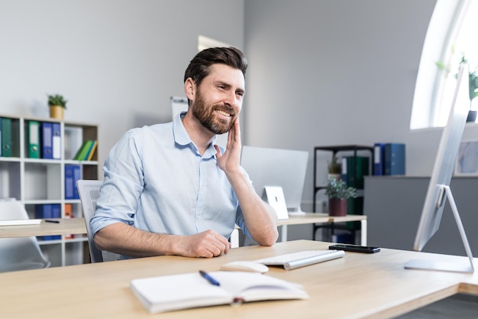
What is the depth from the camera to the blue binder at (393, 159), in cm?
455.5
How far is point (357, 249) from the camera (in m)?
1.604
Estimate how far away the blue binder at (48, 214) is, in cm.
427.0
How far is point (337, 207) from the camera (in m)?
3.492
